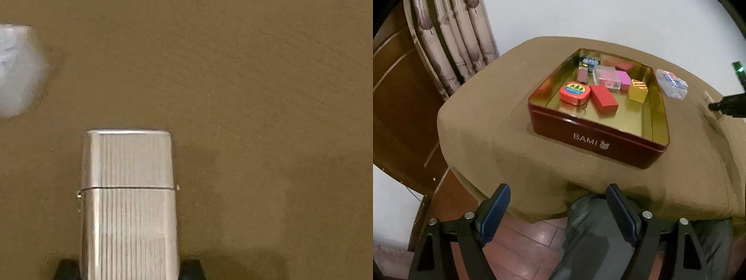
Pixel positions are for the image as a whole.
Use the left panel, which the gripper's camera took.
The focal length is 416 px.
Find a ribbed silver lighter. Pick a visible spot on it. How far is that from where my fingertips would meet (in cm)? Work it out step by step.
Where the fingertips would meet: pixel (136, 273), depth ≈ 12.9 cm
Ribbed silver lighter: pixel (129, 227), depth ≈ 11.6 cm
Forward = object depth − fingertip depth = 11.6 − 12.9 = -1.3 cm
Right of the fingertips ≈ -0.2 cm
Down from the fingertips ≈ -1.7 cm
Distance = √(forward² + right² + down²) = √((-1.3)² + (-0.2)² + (-1.7)²) = 2.1 cm
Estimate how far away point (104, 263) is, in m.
0.112
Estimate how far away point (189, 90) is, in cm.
17.1
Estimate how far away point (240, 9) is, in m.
0.181
